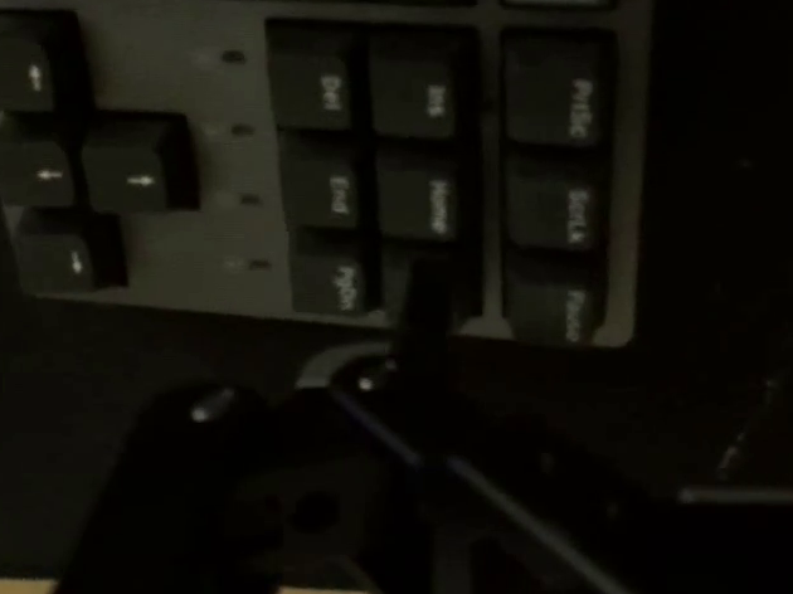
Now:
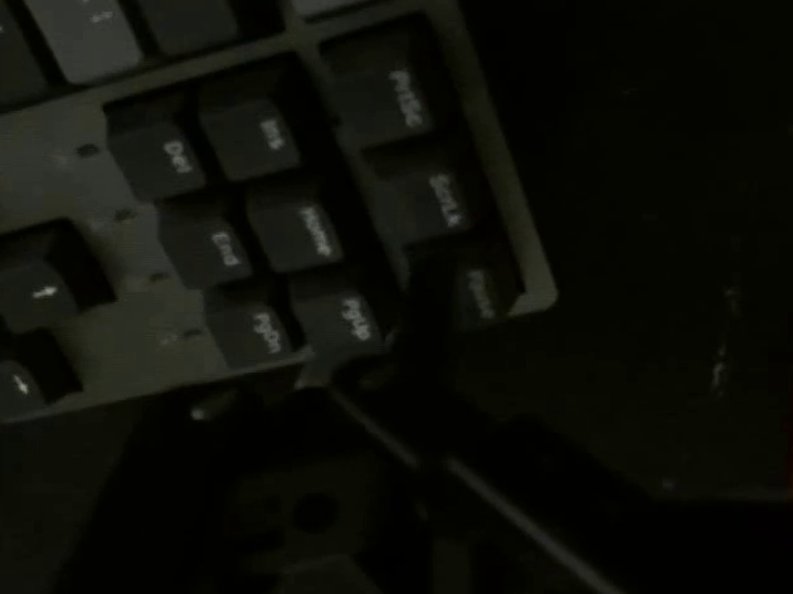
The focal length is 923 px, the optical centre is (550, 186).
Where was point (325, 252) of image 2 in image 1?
[439, 229]
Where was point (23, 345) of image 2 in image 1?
[91, 225]
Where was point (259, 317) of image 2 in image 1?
[344, 271]
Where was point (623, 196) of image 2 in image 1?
[707, 262]
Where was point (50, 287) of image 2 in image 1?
[148, 177]
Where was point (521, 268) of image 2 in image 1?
[608, 301]
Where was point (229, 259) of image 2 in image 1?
[338, 206]
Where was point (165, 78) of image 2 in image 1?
[341, 13]
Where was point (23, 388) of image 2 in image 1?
[76, 266]
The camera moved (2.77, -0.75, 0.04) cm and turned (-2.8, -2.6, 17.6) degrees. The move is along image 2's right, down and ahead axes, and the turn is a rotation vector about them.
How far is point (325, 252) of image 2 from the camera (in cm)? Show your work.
Same point in image 1: (439, 229)
Lens distortion: small
Without the rotation = (439, 229) rotated by (2.8, 2.6, -17.6) degrees = (492, 209)
Parallax in x = 492 - 325 = 167 px
Pixels from centre = 492 - 550 = -58 px
Depth = (focal length * move right - pixels from centre * move ahead) / parallax = (923 * 2.77 - (-58) * 0.04) / 167 = (2556.71 - (-2.32)) / 167 = 2559.03 / 167 = 15.3 cm
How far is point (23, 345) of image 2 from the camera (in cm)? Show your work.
Same point in image 1: (91, 225)
Lens distortion: small
Without the rotation = (91, 225) rotated by (2.8, 2.6, -17.6) degrees = (169, 307)
Parallax in x = 169 - 23 = 146 px
Pixels from centre = 169 - 550 = -381 px
Depth = (focal length * move right - pixels from centre * move ahead) / parallax = (923 * 2.77 - (-381) * 0.04) / 146 = (2556.71 - (-15.24)) / 146 = 2571.95 / 146 = 17.6 cm
